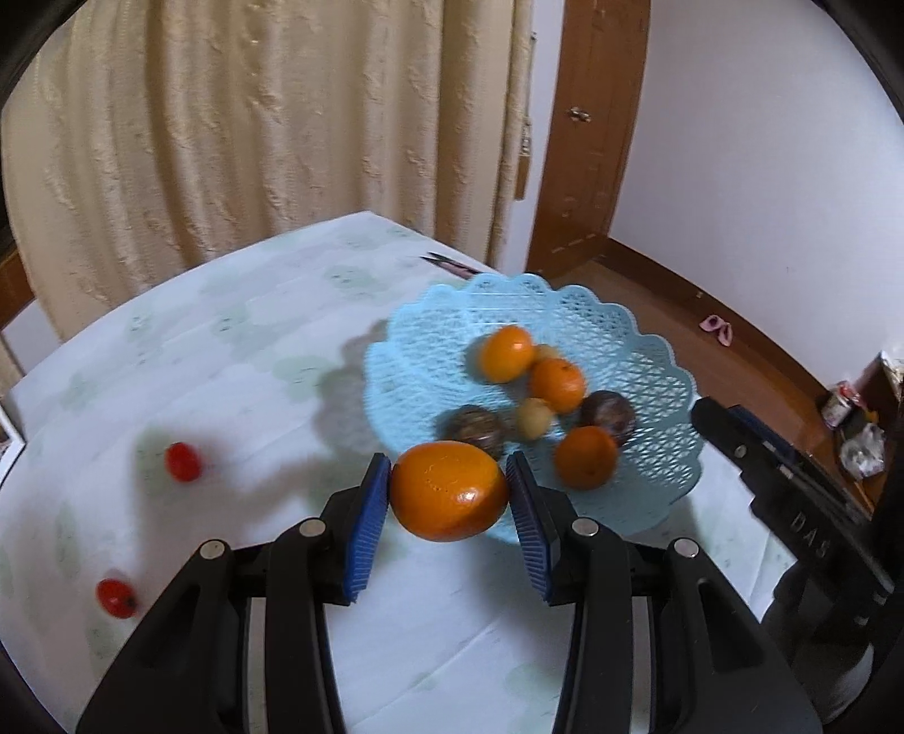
### After turning this image a quarter turn clockwise, is the orange near 447,488 below or above the red tomato near 183,462?
below

### Suppose two grippers wait at opposite side edges of the image. Which one, right or left, has the shorter reach to the red tomato near 183,462?
left

### Which of the red tomato near 183,462 or the orange near 447,488 could the wrist camera touch with a longer straight move?
the red tomato

### Assuming the orange near 447,488 and the red tomato near 183,462 were identical in real size, which would cover fewer pixels, the red tomato near 183,462 or the orange near 447,488?
the red tomato

